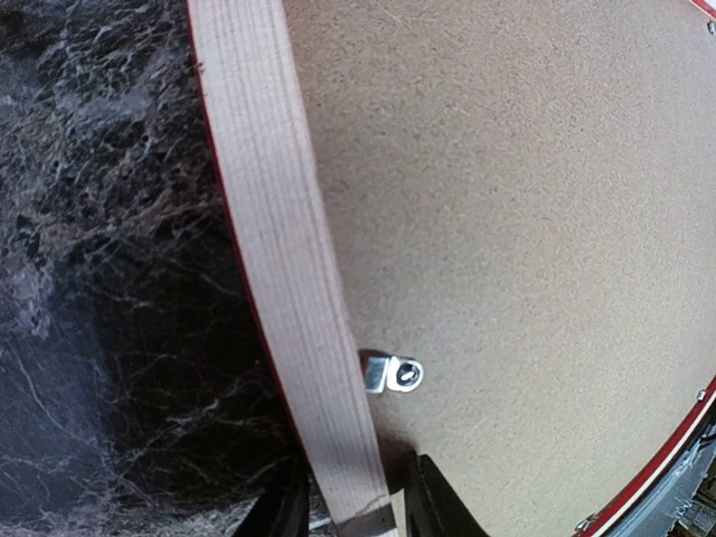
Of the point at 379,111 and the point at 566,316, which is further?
the point at 566,316

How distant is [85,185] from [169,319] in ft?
0.11

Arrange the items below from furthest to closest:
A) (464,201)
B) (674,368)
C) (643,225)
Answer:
(674,368) > (643,225) > (464,201)

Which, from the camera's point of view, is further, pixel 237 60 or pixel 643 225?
pixel 643 225

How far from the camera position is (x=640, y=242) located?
0.376ft

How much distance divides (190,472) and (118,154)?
0.254 ft

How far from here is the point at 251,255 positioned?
0.07m

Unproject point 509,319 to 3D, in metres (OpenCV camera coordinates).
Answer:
(0.043, 0.013, 0.097)

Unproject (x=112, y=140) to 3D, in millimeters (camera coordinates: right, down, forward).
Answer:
(-46, -25, 62)

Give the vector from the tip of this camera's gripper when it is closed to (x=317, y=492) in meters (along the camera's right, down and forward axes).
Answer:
(-0.012, 0.011, 0.007)

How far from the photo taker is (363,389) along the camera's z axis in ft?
0.27

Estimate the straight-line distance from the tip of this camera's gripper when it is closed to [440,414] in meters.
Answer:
0.03

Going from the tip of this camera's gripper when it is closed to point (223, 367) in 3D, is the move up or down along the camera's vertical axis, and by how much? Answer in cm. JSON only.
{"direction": "up", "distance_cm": 3.2}

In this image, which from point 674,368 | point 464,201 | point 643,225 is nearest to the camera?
point 464,201

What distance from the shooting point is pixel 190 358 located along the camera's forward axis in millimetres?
78

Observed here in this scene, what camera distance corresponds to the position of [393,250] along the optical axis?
0.270 ft

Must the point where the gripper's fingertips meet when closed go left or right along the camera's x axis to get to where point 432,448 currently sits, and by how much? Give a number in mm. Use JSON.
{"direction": "right", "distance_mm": 21}

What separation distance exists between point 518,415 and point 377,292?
6.7 centimetres

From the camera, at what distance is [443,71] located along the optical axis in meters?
0.08

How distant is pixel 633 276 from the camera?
4.60 inches

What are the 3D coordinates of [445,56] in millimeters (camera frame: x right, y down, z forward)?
(23, -49, 78)

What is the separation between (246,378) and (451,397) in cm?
5.3

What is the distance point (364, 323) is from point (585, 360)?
8.8 centimetres

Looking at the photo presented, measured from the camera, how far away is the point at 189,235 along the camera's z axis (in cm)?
7.3

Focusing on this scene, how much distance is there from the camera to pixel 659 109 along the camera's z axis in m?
0.11

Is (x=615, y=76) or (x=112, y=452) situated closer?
(x=112, y=452)

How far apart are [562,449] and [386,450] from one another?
8.3cm
